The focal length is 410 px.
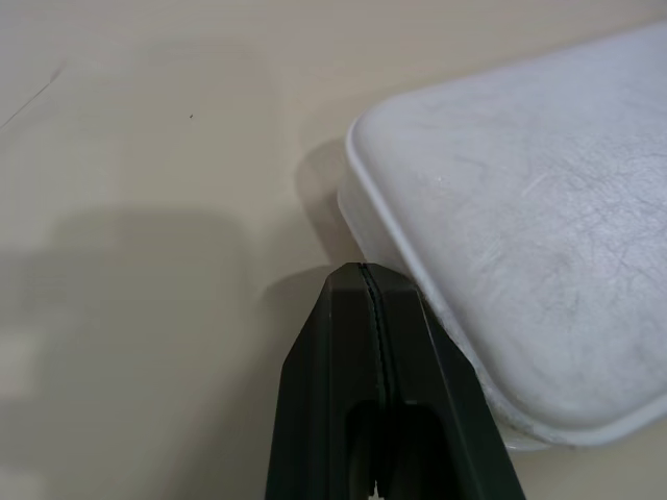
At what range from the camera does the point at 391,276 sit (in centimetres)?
7.5

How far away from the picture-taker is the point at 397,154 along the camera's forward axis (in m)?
0.089

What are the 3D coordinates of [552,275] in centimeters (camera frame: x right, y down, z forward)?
(4.1, 0.4, 7.6)

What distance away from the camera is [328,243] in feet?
0.362

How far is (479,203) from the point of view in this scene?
83 mm

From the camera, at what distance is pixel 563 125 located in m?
0.097

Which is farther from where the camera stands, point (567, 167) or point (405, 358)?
point (567, 167)

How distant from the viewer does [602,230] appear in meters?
0.083

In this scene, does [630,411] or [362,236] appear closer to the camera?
[630,411]

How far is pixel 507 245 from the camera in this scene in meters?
0.078

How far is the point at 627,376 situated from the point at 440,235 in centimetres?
4.0

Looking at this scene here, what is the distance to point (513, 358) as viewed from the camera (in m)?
0.069

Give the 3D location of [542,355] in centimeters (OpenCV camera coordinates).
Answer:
(3.6, 1.8, 6.9)

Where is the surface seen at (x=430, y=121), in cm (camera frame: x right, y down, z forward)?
(2.3, -3.0, 9.5)

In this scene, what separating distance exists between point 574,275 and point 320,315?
0.049 m

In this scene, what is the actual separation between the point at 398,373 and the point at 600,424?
3.8 cm

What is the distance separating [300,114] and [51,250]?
80 mm

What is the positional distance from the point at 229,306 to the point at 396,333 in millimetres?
50

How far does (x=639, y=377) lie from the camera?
0.229 feet

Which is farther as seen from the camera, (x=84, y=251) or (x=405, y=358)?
(x=84, y=251)
